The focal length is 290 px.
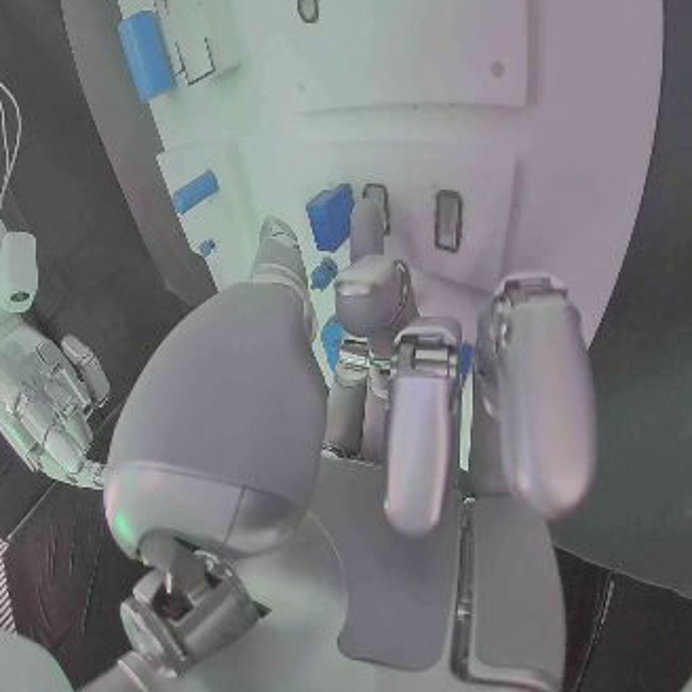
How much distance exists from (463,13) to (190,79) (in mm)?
168

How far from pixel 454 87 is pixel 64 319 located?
1.35 meters

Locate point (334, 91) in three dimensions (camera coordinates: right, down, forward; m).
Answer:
(-0.003, -0.092, 0.108)

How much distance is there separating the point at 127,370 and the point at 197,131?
1.31 metres

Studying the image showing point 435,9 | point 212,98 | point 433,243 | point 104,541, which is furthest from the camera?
point 104,541

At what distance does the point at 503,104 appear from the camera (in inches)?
3.00

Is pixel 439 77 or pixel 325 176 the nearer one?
pixel 439 77

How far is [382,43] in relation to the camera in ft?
0.28

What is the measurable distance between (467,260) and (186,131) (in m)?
0.25

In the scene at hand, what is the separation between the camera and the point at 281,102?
13.3cm

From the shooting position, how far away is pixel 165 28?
0.420 ft

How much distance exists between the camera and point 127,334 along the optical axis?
104.7 centimetres

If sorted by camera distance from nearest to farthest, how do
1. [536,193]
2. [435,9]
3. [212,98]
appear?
[435,9] < [536,193] < [212,98]

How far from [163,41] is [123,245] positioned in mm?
1046

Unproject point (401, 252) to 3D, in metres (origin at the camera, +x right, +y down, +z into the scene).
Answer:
(0.029, -0.038, 0.142)

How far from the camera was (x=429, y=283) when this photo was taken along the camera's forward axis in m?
0.15

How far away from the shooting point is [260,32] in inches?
4.34

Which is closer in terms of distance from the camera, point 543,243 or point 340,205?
point 543,243

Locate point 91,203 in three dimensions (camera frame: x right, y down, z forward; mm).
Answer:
(-904, -380, 697)

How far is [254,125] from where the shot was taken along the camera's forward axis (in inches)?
6.10

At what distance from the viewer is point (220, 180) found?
0.634 feet

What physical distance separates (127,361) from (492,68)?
1.48 m
